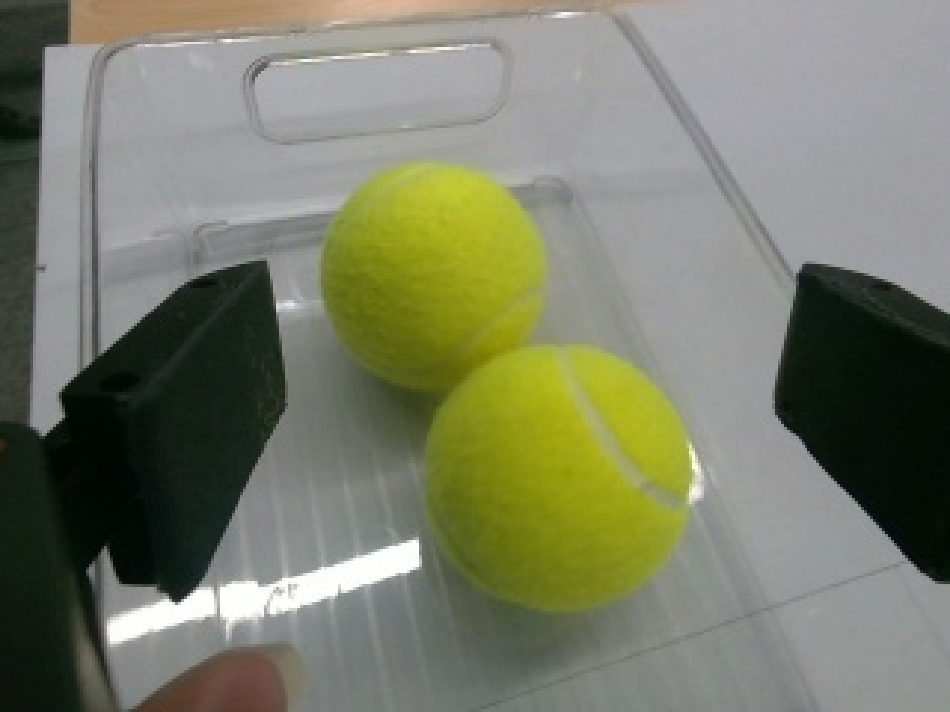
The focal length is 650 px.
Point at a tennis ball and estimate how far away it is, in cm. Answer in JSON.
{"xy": [556, 452], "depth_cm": 14.4}
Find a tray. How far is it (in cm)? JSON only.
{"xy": [247, 123], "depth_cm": 21.1}
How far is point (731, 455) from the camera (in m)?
0.209
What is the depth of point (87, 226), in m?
0.142
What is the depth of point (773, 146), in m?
0.298
